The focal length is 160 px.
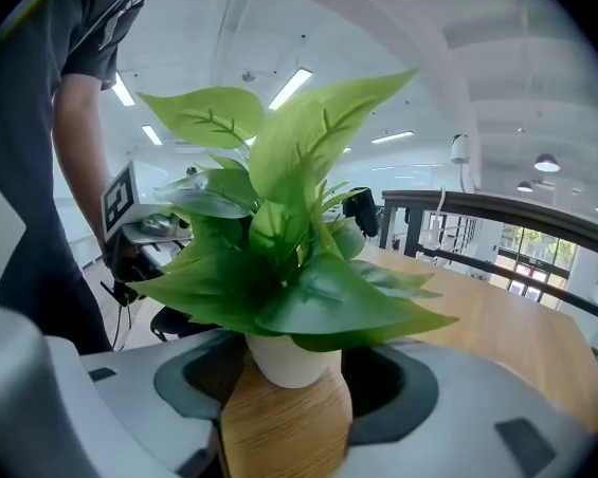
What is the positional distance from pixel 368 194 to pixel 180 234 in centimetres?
208.3

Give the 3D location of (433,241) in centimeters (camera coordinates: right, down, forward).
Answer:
(56.4, 0.5, 56.9)

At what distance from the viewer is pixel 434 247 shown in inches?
22.08

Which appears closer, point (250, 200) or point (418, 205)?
point (250, 200)

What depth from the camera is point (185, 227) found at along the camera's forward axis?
0.18 meters

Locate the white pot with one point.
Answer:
[291, 363]

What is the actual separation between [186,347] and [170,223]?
0.16 m

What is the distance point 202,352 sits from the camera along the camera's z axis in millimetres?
57

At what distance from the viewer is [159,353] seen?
0.152ft

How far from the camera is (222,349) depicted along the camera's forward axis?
0.07 metres

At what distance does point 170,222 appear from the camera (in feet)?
0.52

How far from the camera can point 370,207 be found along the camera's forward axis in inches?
76.60

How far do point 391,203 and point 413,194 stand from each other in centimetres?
11.9

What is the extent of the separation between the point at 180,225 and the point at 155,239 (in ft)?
0.14

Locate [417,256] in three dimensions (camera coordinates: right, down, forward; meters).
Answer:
(0.532, 0.072, 0.632)

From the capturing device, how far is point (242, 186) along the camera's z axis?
9.3 cm

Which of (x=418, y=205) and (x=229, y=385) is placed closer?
(x=229, y=385)
